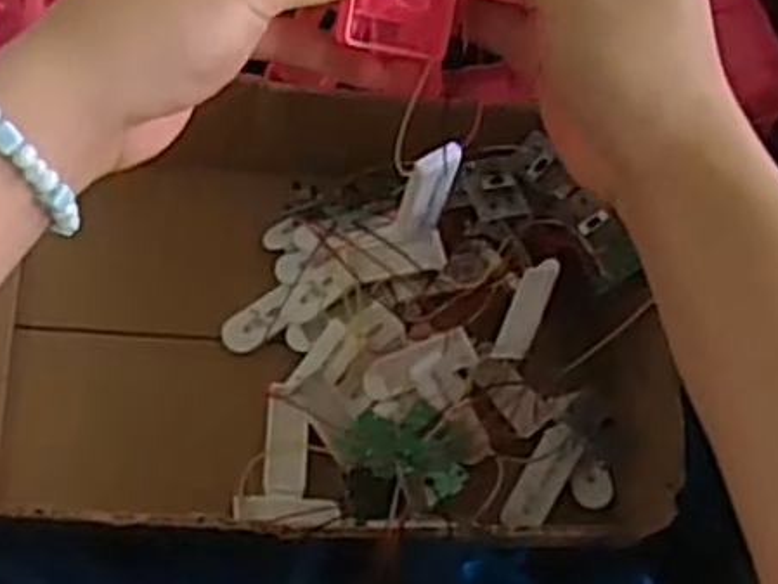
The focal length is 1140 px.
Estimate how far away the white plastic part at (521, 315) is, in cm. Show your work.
Edge pixels: (547, 259), (506, 360)
Real size ≈ 5.5 cm
Size in pixels = √((547 − 506)² + (360 − 259)²) = 109 px
Depth = focal length × real size ÷ size in pixels = 1140 × 5.5 ÷ 109 = 57.5 cm
